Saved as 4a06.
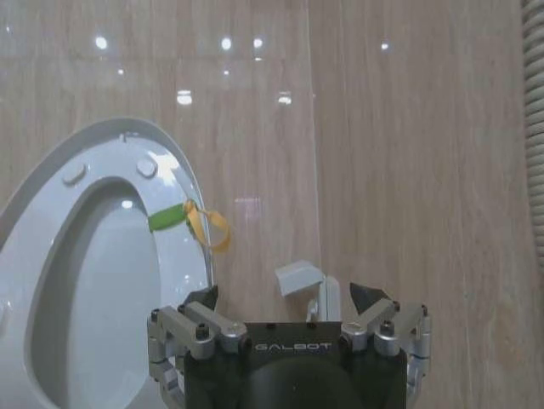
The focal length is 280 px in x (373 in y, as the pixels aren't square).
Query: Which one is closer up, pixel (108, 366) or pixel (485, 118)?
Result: pixel (485, 118)
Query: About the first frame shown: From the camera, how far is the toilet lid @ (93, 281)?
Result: 19.6 inches
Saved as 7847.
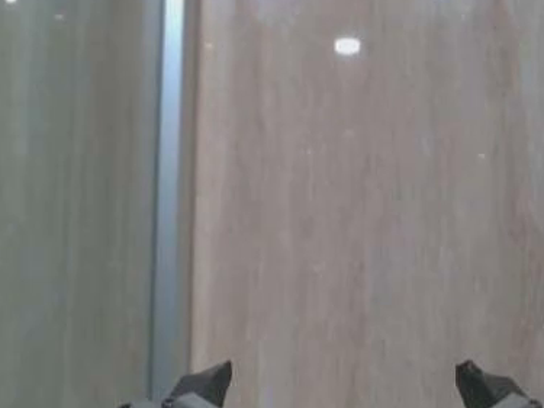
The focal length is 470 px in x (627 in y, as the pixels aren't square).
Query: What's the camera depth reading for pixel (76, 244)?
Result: 17.7 inches
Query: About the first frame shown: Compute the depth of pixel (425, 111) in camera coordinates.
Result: 14.6 inches
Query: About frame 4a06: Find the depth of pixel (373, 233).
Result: 20.8 inches
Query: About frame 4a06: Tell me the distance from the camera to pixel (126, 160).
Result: 20.5 inches
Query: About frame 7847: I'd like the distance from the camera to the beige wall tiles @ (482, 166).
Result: 19.1 inches
